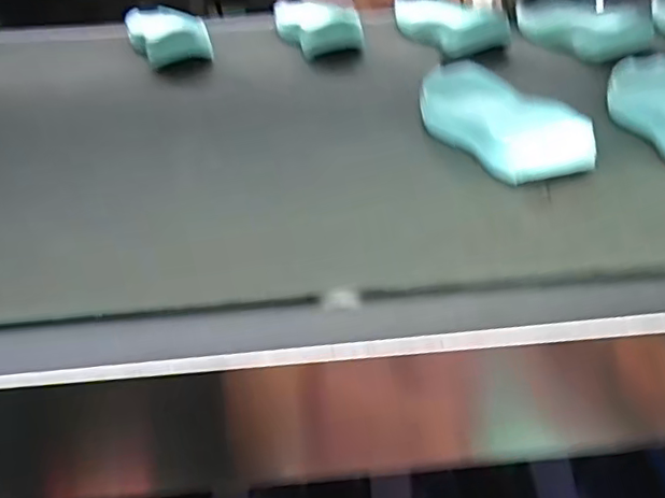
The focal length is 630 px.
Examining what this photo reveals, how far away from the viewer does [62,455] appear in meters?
0.590

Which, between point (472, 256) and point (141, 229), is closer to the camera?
point (472, 256)

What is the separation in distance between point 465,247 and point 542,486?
0.463m

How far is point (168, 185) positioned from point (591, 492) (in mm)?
580

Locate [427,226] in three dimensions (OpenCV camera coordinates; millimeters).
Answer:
(68, -16, 448)

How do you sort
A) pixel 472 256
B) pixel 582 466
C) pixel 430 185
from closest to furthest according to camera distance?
1. pixel 472 256
2. pixel 430 185
3. pixel 582 466

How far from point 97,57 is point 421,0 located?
0.450m

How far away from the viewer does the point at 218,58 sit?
2.752 feet

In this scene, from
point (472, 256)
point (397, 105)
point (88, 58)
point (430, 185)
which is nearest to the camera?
point (472, 256)

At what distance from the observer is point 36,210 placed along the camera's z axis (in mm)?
501

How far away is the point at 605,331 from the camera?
12.30 inches

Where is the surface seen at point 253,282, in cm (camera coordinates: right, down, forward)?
(-6.8, 3.0, 55.7)

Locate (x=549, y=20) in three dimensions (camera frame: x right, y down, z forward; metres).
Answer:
(0.291, -0.304, 0.857)

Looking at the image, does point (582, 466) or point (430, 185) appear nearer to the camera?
point (430, 185)

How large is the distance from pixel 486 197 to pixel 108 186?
12.09 inches

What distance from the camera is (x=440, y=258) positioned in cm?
40.6

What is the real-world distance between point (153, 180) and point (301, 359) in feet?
0.984

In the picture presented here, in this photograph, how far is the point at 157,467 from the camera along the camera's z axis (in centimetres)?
61.5

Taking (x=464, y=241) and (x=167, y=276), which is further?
(x=167, y=276)

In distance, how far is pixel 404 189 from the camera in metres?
0.512

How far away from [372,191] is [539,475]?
45.2cm

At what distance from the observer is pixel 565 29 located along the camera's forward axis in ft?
2.704

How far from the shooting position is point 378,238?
17.58 inches
